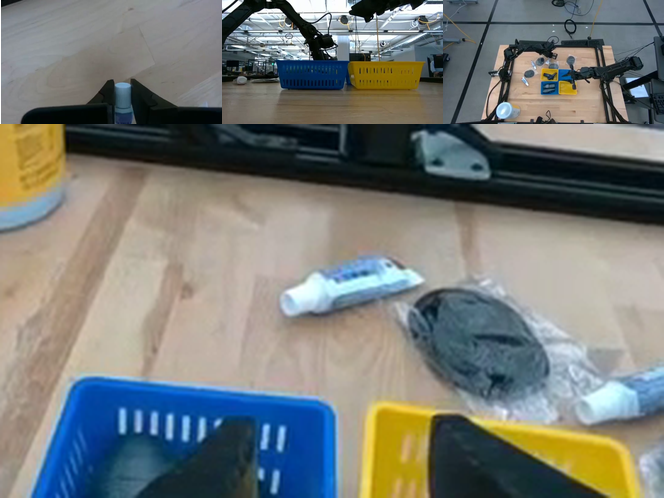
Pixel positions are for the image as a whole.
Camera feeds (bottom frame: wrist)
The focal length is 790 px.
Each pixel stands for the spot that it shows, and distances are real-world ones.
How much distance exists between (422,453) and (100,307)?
21.4 centimetres

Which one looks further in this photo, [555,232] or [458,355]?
[555,232]

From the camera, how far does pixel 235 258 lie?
51.5cm

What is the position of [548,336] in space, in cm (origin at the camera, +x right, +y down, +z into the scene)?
(13.0, 1.6, 49.4)

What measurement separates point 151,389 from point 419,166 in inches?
13.25

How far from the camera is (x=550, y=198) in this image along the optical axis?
2.013ft

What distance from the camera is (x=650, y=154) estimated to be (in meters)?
0.708

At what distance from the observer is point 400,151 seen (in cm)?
59.9

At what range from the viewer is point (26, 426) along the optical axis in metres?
0.378

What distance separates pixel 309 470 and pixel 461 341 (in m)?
0.168

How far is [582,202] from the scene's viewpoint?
0.616 m

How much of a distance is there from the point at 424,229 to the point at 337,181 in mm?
80

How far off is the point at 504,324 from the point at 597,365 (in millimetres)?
58

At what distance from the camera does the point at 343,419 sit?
0.416 m

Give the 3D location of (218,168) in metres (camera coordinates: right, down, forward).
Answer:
(-0.089, -0.109, 0.601)

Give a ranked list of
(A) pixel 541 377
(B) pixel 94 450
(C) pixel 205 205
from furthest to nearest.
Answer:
(C) pixel 205 205 → (A) pixel 541 377 → (B) pixel 94 450

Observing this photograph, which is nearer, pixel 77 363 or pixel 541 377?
pixel 77 363

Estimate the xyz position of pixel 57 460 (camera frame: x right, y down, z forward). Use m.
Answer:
(-0.107, 0.058, 0.297)

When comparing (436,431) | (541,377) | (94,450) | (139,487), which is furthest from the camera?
(541,377)

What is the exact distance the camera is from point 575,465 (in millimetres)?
350

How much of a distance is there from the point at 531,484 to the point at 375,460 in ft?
0.892

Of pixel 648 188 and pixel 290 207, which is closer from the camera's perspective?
pixel 290 207

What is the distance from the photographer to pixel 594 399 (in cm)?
43.4
